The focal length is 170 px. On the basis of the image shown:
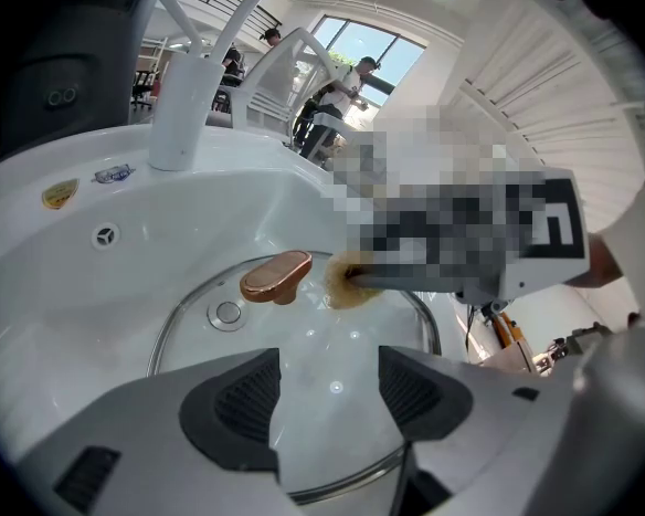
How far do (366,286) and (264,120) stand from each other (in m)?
0.885

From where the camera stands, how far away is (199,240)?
0.201 meters

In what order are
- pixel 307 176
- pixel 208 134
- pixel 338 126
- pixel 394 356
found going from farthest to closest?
pixel 338 126
pixel 307 176
pixel 208 134
pixel 394 356

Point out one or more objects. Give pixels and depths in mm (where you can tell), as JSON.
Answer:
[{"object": "knob", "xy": [276, 275], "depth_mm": 128}, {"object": "glass", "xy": [304, 346]}]

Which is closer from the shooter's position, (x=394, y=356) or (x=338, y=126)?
(x=394, y=356)

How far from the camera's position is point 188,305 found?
20.0 centimetres

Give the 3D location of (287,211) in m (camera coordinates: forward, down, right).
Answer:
(0.322, -0.093, -0.070)

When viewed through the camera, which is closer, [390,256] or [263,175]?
[390,256]

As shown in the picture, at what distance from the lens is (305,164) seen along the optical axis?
32.8 centimetres

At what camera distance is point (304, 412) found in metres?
0.173

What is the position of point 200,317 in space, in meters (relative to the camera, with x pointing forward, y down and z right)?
(0.202, 0.086, -0.178)

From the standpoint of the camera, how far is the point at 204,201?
17.9cm

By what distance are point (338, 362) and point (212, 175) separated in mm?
326

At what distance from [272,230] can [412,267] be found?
280 mm

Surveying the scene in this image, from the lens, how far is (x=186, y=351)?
164 mm

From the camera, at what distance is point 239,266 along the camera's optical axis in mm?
278

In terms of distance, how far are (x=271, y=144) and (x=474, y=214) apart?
0.374 m

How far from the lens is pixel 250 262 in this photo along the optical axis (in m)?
0.293
